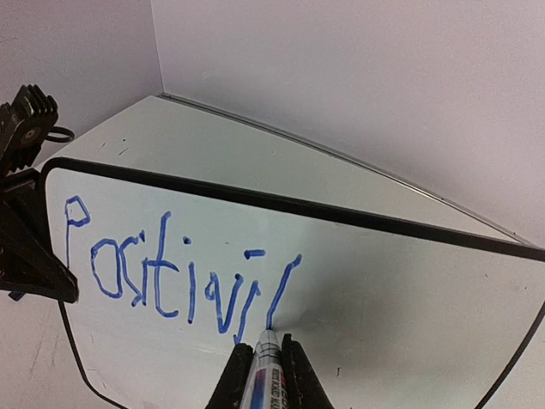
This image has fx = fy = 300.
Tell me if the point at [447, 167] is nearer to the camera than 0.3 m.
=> no
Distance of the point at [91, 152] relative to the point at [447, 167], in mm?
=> 639 mm
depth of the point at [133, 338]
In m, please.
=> 0.160 m
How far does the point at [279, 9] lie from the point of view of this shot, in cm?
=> 41.4 cm
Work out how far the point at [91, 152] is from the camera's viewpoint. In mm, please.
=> 497 mm
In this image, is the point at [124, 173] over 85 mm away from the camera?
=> yes
